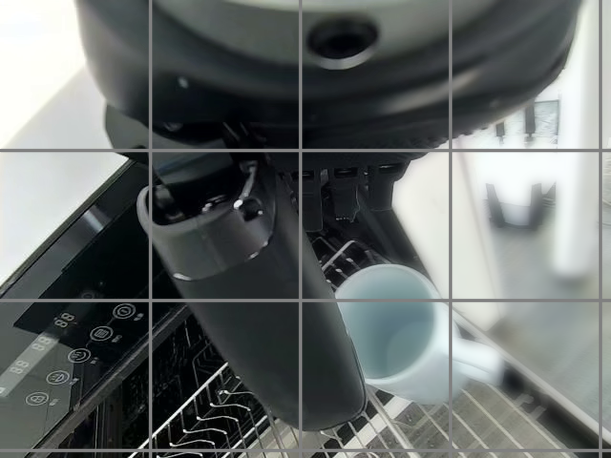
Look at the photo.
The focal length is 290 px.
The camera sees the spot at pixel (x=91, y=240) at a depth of 16 cm.
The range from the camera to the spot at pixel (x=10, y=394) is 19 cm.
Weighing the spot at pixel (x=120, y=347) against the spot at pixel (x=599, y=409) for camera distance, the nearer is the spot at pixel (x=120, y=347).
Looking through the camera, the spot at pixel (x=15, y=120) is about 11 cm away.
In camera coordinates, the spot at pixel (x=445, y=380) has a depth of 18 cm.
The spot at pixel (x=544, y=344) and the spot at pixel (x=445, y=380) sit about 55 cm from each other.
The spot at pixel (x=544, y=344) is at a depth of 56 cm.
